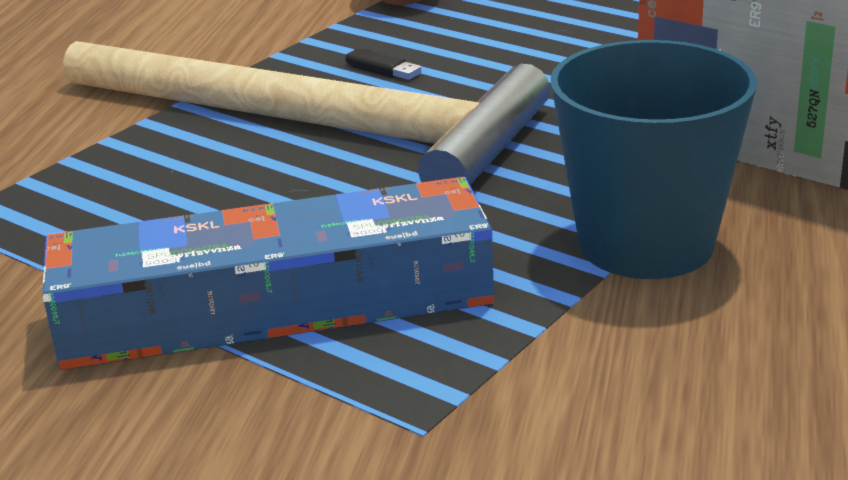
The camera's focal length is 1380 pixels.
Q: Compute the depth of the hammer located at (x=330, y=102) in camera coordinates. Report lengths in inches. No need to be exact. Leave out the unit.
A: 29
Q: Say the depth of the cup located at (x=650, y=166). Report lengths in inches. No need to be exact. Leave out the unit.
A: 22
Q: what is distance between the USB stick located at (x=382, y=64) and the cup located at (x=650, y=166)
Report lengths in inches. No need to be exact. Leave out the unit.
A: 11
